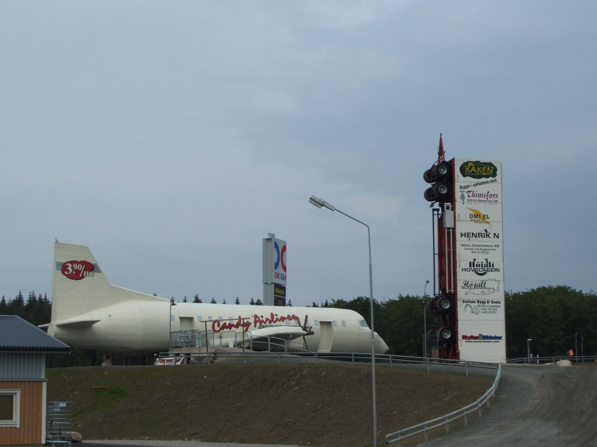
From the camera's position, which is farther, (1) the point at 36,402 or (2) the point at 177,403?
(2) the point at 177,403

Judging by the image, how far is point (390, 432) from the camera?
37.1 metres

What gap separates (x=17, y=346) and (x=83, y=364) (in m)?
40.4

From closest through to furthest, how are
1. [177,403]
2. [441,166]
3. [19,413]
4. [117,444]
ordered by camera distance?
[19,413] → [117,444] → [177,403] → [441,166]

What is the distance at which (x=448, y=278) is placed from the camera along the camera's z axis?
183 feet

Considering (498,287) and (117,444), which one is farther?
(498,287)

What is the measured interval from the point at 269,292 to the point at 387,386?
1029 inches

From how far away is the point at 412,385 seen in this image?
4296cm

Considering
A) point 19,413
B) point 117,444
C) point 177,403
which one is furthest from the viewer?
point 177,403

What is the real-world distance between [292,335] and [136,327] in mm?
11856

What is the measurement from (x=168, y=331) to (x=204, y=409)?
37.7 feet

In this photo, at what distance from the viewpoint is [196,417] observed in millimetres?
45200

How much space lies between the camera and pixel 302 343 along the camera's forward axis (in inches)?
2445

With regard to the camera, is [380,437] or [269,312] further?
[269,312]

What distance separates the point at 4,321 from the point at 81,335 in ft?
58.2

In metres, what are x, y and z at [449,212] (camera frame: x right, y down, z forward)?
(10.57, -0.80, 55.55)

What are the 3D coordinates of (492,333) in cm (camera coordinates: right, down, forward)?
(1341, 764, 5477)

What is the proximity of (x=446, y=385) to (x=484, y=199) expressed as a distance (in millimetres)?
18298

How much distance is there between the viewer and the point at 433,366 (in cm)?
4754

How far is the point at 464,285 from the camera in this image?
5481 cm

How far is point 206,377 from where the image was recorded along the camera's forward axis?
50.8m

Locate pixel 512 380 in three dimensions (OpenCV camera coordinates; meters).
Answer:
(11.55, 8.49, 42.84)

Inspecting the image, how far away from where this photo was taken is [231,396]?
47.1m
